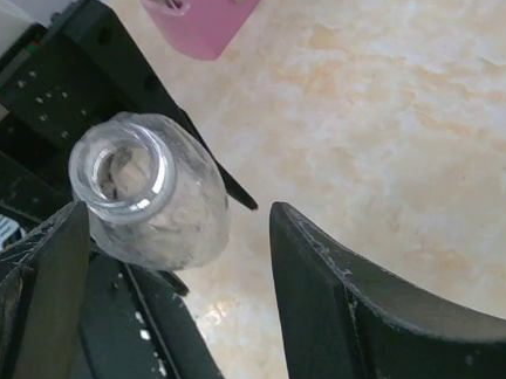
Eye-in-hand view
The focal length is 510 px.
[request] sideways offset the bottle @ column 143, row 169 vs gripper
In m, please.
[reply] Just about 0.011 m left.
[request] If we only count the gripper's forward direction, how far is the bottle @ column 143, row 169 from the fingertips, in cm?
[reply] The bottle @ column 143, row 169 is 1.4 cm ahead.
